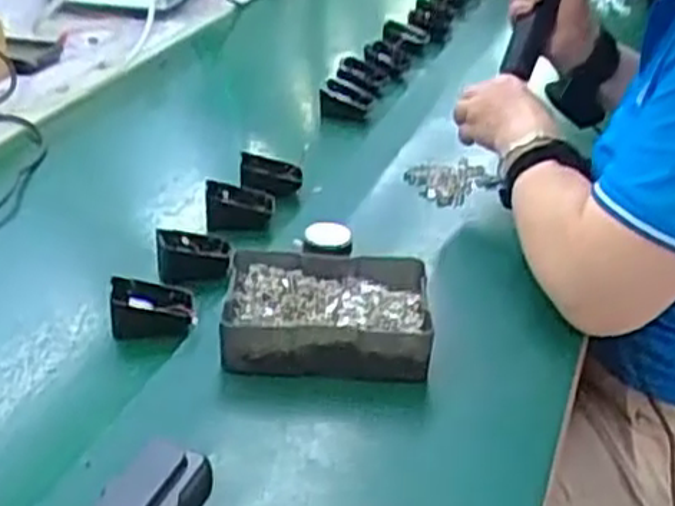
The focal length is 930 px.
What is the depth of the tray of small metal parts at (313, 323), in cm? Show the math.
Opposite edges: (221, 310), (432, 321)
Real span ≈ 16.8 cm
Span in the image = √((432 − 221)² + (321 − 310)²) = 211 px
Distance from the camera = focal length × real span / span in the image = 930 × 16.8 / 211 = 74.0 cm
